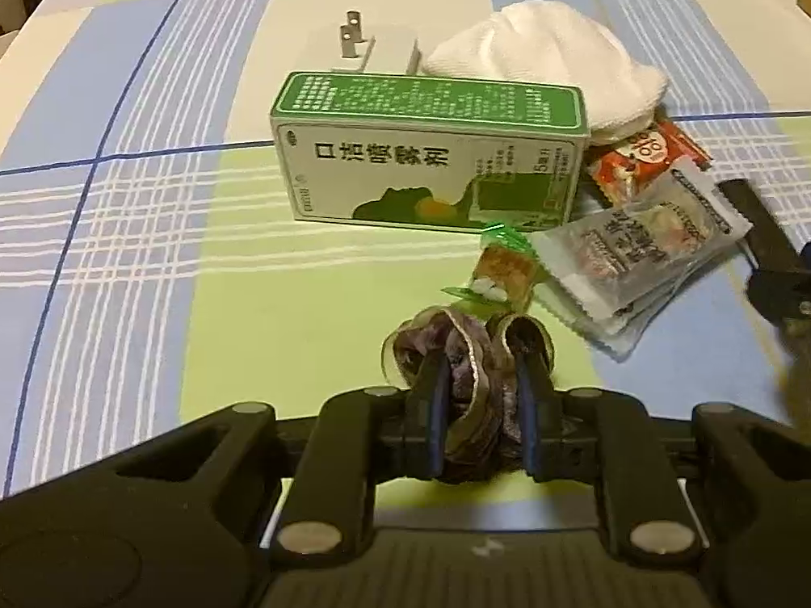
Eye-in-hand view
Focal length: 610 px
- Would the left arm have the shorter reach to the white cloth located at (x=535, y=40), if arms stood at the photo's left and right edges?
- No.
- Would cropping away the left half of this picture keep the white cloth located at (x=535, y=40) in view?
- Yes.
